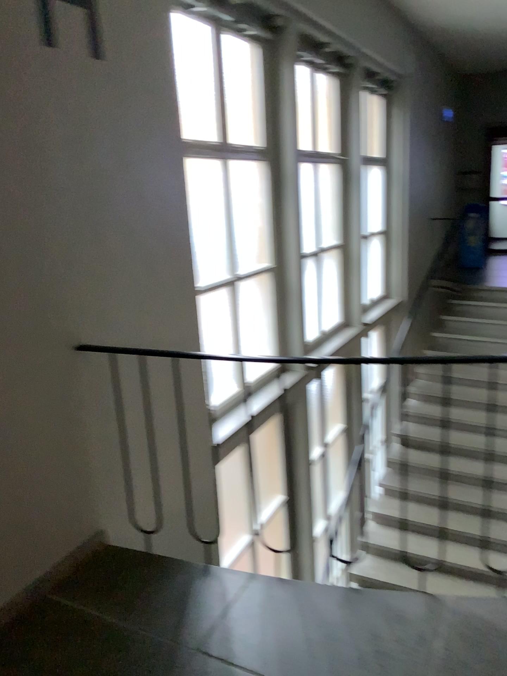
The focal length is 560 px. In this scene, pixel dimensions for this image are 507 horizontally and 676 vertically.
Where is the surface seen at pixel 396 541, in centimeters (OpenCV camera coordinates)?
(54, 79, 210)

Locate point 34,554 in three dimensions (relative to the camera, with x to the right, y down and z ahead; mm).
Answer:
(-850, 873, 2178)

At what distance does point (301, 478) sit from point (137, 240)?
301cm

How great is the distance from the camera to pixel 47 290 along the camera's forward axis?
2.17 metres

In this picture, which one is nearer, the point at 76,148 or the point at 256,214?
the point at 76,148

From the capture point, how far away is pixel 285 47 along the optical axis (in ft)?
14.0

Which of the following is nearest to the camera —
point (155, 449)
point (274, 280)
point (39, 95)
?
point (39, 95)

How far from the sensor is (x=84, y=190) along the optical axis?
2303 mm

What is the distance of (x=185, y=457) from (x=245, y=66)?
9.15 ft

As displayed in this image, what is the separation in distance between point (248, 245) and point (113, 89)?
6.21ft

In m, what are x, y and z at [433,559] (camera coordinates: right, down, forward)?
(0.67, 0.85, 2.08)

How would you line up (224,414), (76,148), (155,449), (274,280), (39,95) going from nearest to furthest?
(39,95), (76,148), (155,449), (224,414), (274,280)

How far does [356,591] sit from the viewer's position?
210 centimetres

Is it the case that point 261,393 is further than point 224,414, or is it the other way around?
point 261,393

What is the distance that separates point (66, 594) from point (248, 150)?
10.2ft

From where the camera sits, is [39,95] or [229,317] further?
[229,317]

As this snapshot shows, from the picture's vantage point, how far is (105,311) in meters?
2.47

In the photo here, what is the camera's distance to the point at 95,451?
8.10 feet

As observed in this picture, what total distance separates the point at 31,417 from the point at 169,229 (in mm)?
1195

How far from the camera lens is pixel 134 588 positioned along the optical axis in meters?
2.18

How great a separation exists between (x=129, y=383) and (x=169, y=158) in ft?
3.75

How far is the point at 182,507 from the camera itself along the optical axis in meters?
3.10

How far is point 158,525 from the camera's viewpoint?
115 inches
